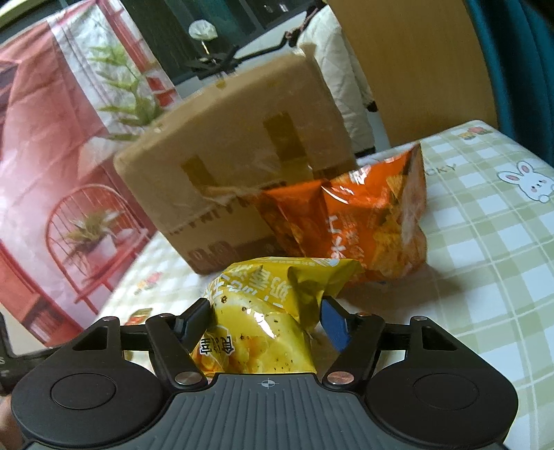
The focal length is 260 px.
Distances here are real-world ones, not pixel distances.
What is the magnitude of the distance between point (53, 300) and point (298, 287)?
3.894 ft

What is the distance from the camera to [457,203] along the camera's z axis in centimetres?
26.1

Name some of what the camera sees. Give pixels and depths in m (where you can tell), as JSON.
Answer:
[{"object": "orange chip bag", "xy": [364, 215]}, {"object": "yellow chip bag", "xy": [263, 325], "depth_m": 0.109}]

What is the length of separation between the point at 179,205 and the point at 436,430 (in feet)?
1.132

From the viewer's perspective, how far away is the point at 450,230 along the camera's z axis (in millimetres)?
240

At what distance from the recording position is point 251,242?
1.174 feet

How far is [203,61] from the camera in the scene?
1.166m

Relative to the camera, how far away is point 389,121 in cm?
57.7

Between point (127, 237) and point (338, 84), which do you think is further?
point (127, 237)

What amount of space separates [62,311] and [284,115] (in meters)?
1.181

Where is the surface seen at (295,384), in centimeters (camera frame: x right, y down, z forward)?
(0.6, 3.5, 5.6)

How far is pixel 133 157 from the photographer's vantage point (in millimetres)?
290

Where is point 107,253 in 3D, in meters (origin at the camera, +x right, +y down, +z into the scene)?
(-0.710, 0.055, 0.979)

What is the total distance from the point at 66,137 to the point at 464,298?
1.289 meters

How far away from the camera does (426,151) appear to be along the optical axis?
1.285ft

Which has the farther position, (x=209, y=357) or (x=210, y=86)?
(x=210, y=86)

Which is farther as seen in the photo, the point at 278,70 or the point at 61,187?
the point at 61,187

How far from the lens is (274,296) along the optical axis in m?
0.122
